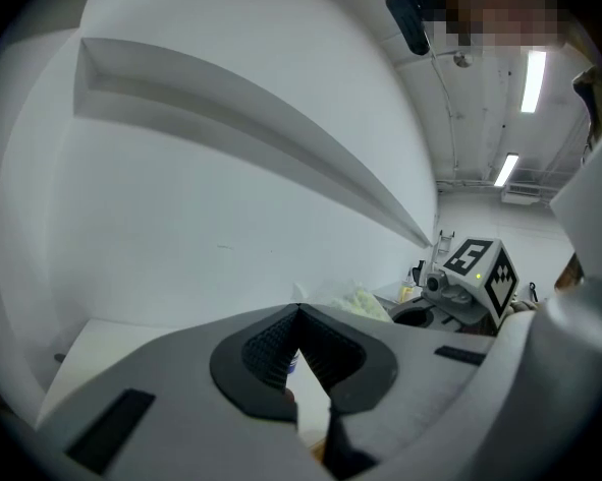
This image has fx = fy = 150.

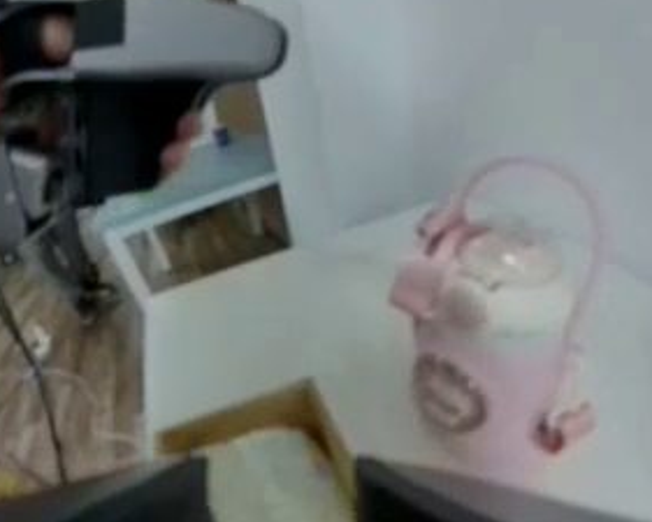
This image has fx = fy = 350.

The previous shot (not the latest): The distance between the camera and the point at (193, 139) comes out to 331mm.
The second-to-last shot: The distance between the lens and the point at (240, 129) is 408mm.
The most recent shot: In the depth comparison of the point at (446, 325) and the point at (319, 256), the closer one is the point at (446, 325).
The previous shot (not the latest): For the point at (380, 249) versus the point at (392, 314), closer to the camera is the point at (392, 314).
